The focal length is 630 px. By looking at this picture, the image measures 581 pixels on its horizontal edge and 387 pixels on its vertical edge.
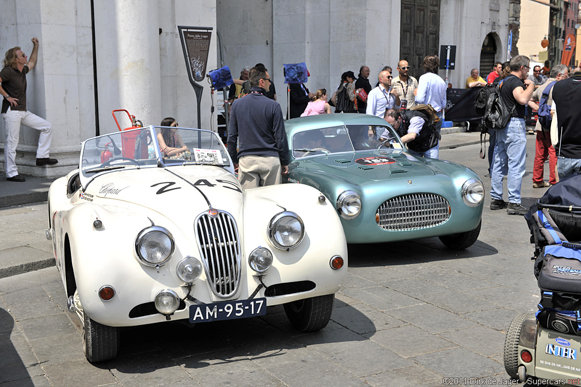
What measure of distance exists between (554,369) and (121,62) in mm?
9173

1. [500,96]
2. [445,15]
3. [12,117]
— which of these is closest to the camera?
[500,96]

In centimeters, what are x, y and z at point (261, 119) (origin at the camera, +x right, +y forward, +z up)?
(-30, 652, 77)

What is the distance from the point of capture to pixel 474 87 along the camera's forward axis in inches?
739

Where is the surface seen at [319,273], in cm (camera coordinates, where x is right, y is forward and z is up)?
(19, 420, -53)

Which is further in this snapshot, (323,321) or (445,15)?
(445,15)

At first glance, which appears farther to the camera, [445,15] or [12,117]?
[445,15]

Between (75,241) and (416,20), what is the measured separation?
17.7 meters

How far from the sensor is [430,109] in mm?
8055

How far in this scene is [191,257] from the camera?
3.87m

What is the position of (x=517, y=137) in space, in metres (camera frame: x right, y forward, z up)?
(2.90, 8.10, 0.72)

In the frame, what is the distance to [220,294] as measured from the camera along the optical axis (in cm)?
394

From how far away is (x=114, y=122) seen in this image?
1100 cm

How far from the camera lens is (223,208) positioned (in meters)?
4.18

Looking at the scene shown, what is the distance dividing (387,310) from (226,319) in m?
1.57

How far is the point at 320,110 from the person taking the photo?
37.0 ft

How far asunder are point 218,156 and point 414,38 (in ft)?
51.7

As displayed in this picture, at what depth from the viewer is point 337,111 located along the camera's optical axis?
44.4 feet

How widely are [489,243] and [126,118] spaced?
666cm

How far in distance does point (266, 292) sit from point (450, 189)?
2.95 metres

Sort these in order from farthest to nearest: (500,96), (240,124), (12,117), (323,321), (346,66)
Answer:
1. (346,66)
2. (12,117)
3. (500,96)
4. (240,124)
5. (323,321)

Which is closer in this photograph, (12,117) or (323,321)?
(323,321)

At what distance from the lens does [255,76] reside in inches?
266
